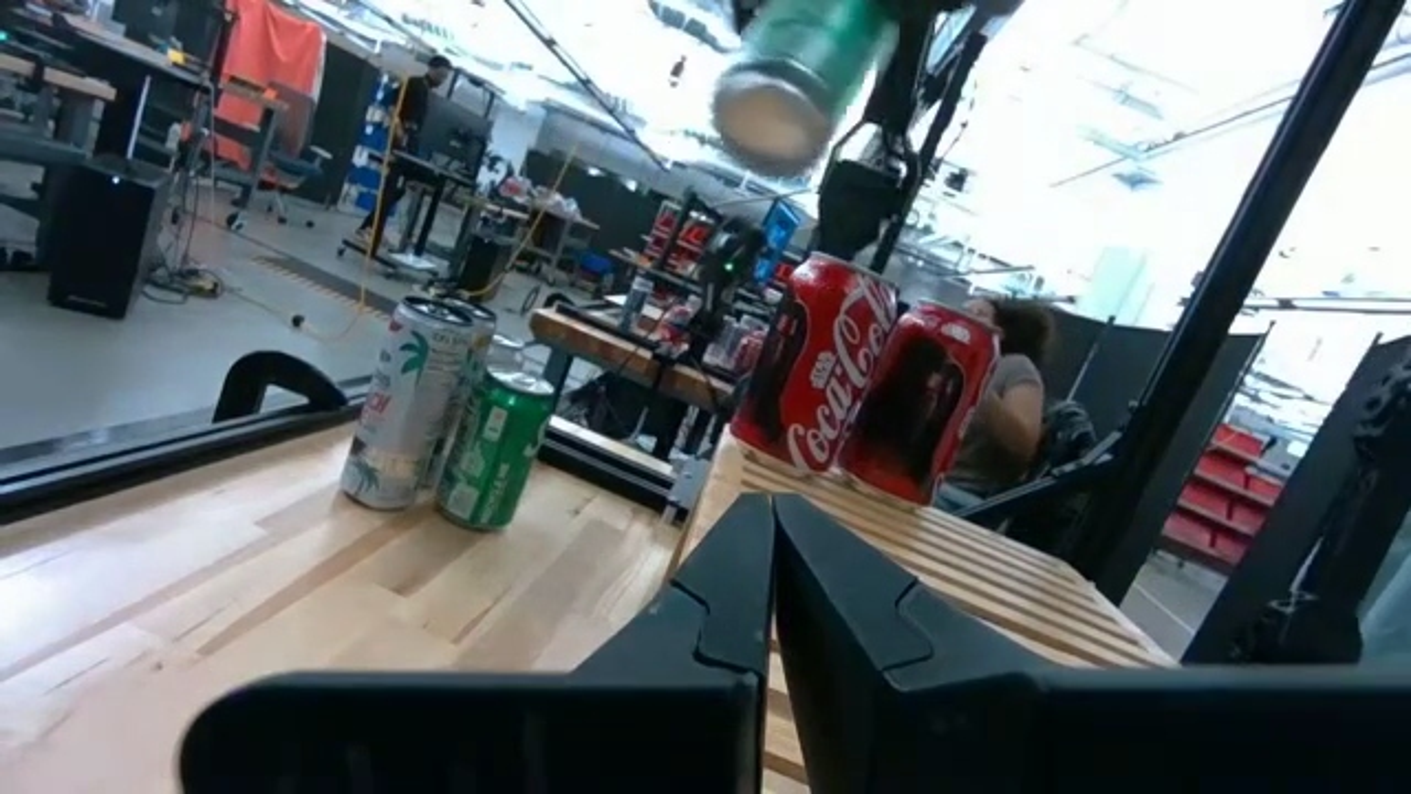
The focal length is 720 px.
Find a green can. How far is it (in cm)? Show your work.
Location: (497, 440)
Endpoints: (466, 525), (521, 374)
Size in pixels = sqrt((521 - 466)**2 + (525 - 374)**2) = 161 px
Real size ~ 13.0 cm
Distance from the camera = focal length * real size / size in pixels = 720 * 13.0 / 161 = 58.1 cm
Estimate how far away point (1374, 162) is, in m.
3.623
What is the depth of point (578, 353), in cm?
188.1
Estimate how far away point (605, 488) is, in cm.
79.0
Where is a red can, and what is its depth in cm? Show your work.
Location: (834, 316)
Endpoints: (776, 455), (855, 268)
Size in pixels = sqrt((855 - 776)**2 + (455 - 268)**2) = 203 px
Real size ~ 12.3 cm
Distance from the camera = focal length * real size / size in pixels = 720 * 12.3 / 203 = 43.6 cm
